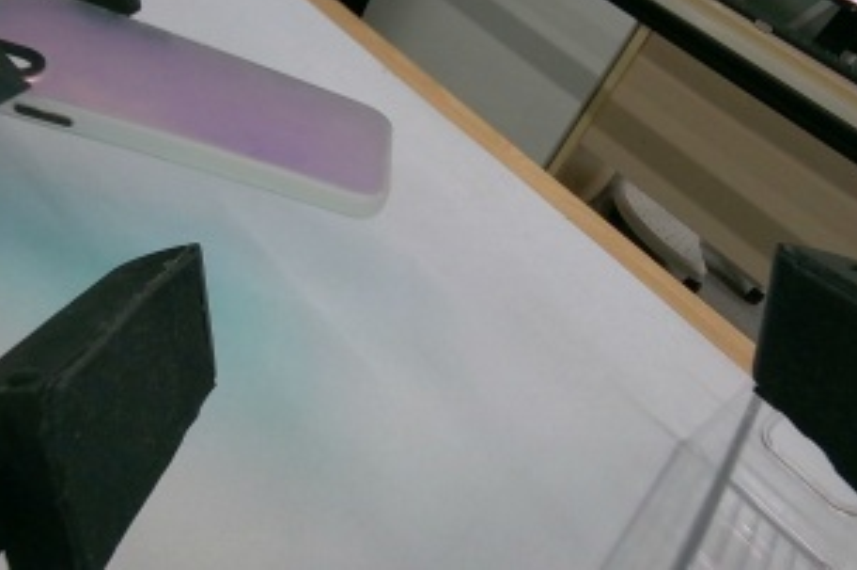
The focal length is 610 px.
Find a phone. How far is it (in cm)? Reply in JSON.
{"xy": [139, 88], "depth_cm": 19.6}
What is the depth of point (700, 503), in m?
0.29
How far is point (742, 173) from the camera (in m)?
1.32
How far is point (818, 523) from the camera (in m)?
0.32
